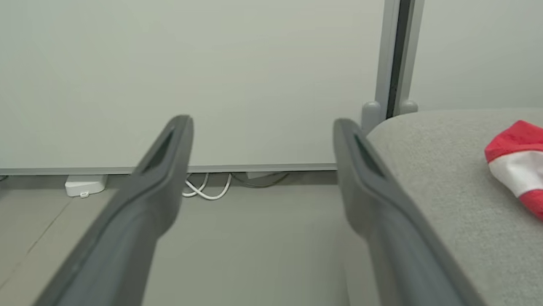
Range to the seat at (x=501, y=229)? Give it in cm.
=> 30.3 centimetres
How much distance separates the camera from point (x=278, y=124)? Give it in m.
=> 0.813 metres
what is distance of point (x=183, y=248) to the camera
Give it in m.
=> 0.770 metres
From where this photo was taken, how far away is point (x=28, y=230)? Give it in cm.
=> 81.9 centimetres
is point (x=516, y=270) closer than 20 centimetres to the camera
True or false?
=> false
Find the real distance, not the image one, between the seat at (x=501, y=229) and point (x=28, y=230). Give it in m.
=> 0.916 metres
